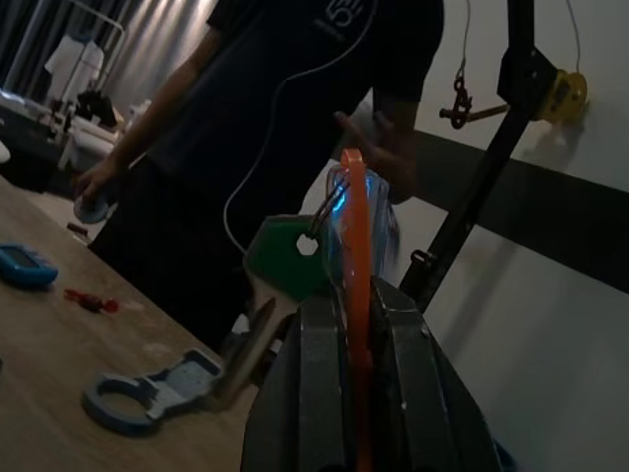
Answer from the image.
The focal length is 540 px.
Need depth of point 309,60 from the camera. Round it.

0.96 meters

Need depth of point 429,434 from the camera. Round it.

0.07 meters

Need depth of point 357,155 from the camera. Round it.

0.12 meters

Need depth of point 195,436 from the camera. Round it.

0.44 meters

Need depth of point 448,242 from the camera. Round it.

1.56 meters

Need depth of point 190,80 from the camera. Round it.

1.03 meters

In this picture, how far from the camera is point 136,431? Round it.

0.40 meters

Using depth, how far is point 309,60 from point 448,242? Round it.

0.79 meters

